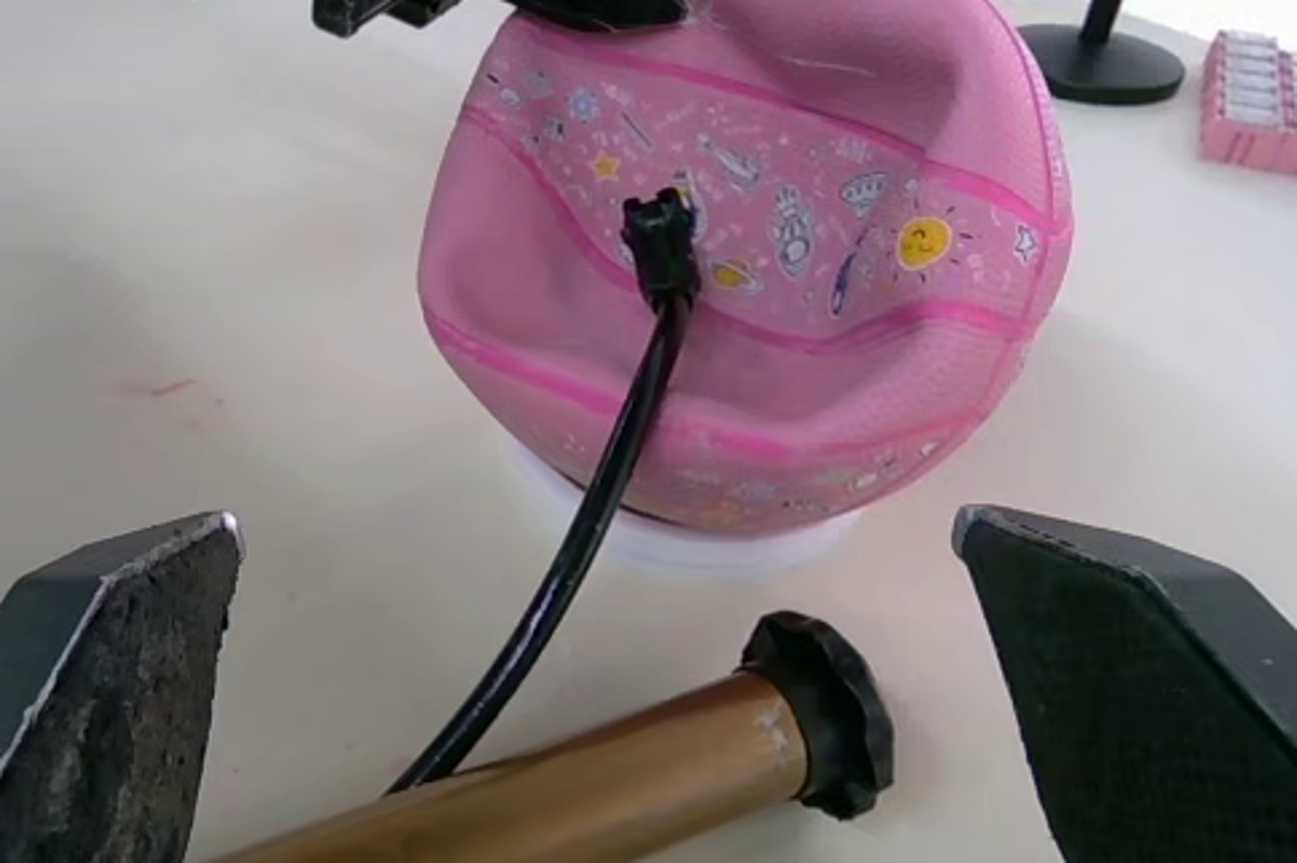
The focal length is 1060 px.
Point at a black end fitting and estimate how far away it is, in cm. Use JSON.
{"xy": [794, 652], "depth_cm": 22.9}
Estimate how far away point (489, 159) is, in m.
0.32
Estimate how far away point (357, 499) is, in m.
0.32
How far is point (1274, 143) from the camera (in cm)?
47.9
